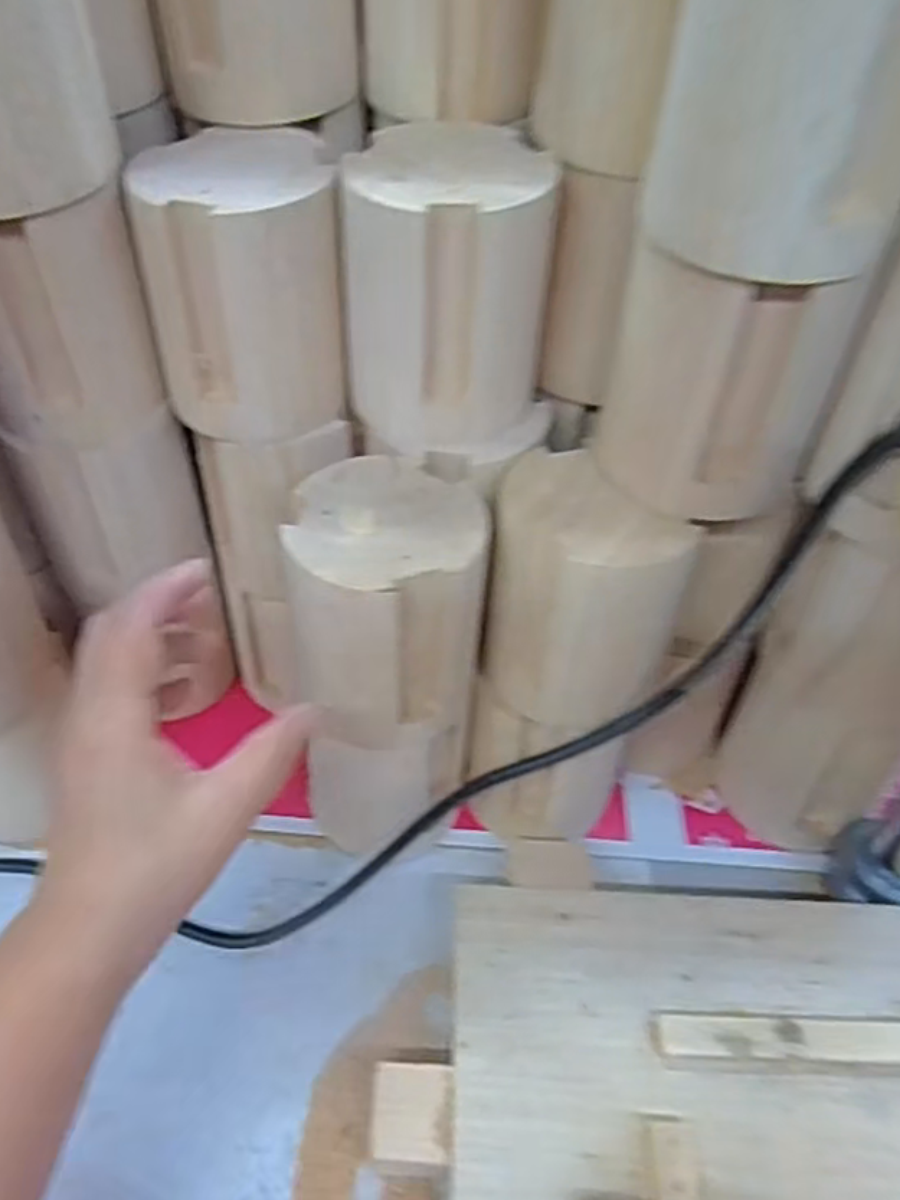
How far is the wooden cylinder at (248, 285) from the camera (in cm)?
37.5
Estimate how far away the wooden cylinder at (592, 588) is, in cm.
39.1
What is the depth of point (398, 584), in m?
0.345
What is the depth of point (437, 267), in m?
0.332
